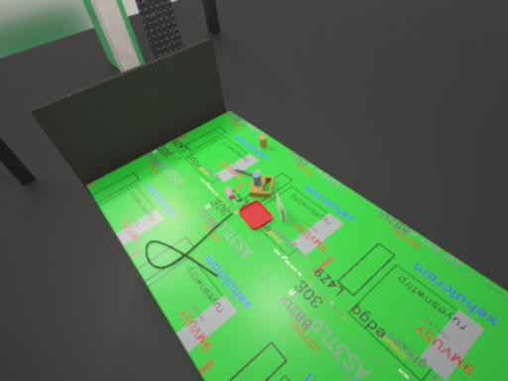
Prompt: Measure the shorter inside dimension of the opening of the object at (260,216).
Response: 69 millimetres

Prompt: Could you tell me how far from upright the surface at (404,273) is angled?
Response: 90 deg

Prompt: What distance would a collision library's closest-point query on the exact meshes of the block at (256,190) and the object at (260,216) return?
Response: 21 millimetres

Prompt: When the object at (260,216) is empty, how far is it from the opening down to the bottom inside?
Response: 8 millimetres

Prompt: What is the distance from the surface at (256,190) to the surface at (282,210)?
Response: 142 millimetres

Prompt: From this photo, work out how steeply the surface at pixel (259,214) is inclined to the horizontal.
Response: 1 deg

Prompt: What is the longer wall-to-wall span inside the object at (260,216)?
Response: 86 millimetres

